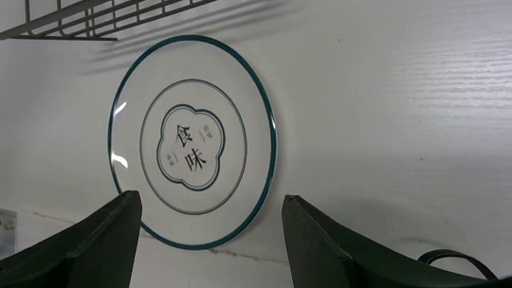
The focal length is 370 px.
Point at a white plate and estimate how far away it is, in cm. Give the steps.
Location: (192, 129)
Endpoints: (192, 35), (192, 249)
Apparent size = 249 - 35 = 214 px
Actual size ~ 17.9 cm
Depth = focal length * actual size / apparent size = 370 * 17.9 / 214 = 30.9 cm
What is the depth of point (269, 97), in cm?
28.1
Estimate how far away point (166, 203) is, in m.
0.34
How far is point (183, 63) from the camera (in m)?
0.32
